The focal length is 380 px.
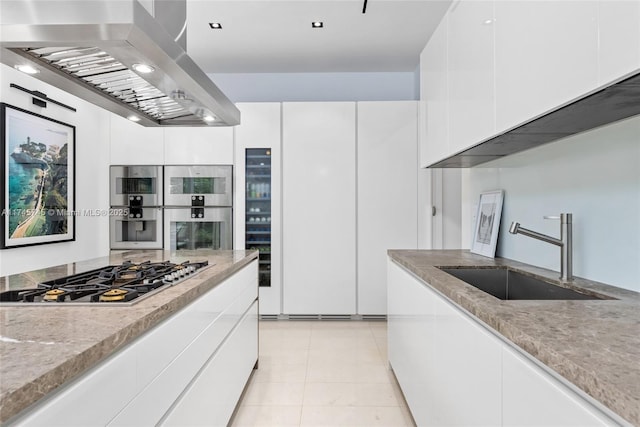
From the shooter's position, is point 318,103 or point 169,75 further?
point 318,103

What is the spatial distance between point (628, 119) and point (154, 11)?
5.53 ft

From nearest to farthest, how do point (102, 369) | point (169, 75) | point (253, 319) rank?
1. point (102, 369)
2. point (169, 75)
3. point (253, 319)

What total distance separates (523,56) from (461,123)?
593 millimetres

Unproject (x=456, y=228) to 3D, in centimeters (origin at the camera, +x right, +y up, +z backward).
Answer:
(141, -15, -387)

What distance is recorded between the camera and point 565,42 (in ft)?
3.39

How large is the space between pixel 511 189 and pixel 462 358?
1247mm

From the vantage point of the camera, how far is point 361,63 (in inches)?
166

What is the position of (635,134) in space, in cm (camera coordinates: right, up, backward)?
(102, 26, -122)

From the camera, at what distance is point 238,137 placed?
388 centimetres

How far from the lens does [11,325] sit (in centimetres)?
92

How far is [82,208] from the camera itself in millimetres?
3654

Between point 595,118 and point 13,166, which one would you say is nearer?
point 595,118

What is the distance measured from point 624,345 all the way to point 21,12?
167 centimetres

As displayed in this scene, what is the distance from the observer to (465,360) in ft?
3.84

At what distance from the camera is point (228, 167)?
388cm

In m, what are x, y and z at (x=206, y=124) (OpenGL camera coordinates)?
(-0.67, 0.53, -2.23)

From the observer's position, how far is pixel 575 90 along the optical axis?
1.00m

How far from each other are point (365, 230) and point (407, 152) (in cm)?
91

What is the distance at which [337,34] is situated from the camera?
3.48 meters

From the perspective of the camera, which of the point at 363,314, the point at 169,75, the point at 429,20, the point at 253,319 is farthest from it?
the point at 363,314

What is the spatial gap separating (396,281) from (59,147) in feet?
10.2

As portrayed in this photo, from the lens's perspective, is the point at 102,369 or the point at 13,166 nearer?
the point at 102,369
